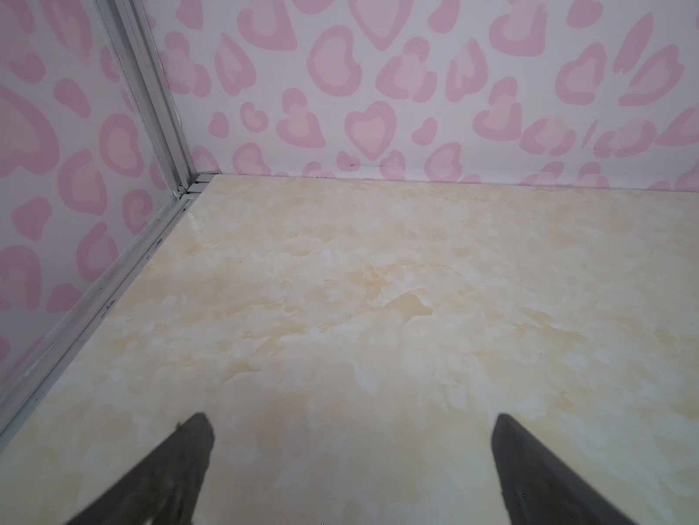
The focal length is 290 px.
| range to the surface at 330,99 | 39.7cm. |
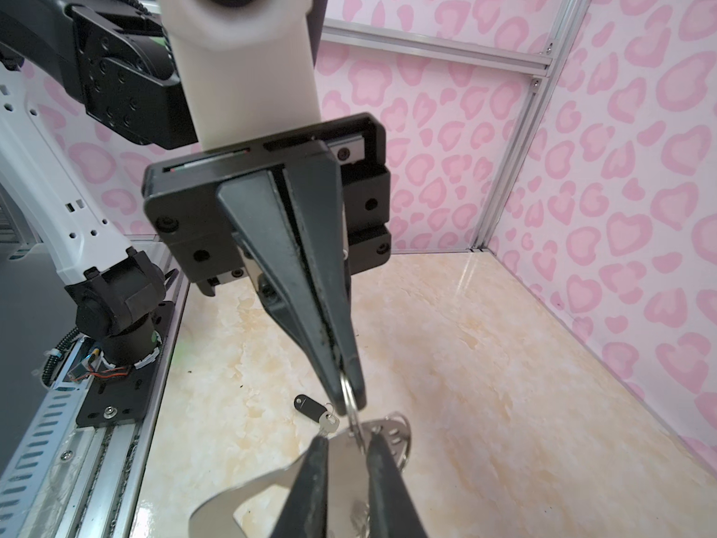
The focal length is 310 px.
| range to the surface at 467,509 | 35.3cm. |
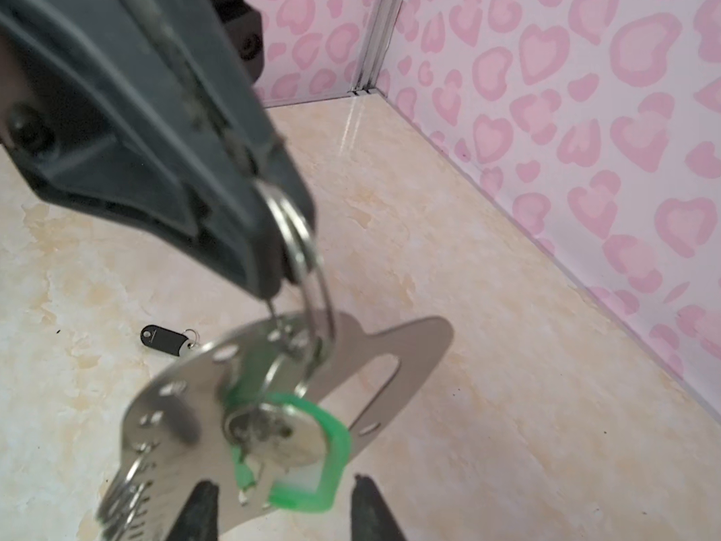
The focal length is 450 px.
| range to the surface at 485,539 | 41.2cm. |
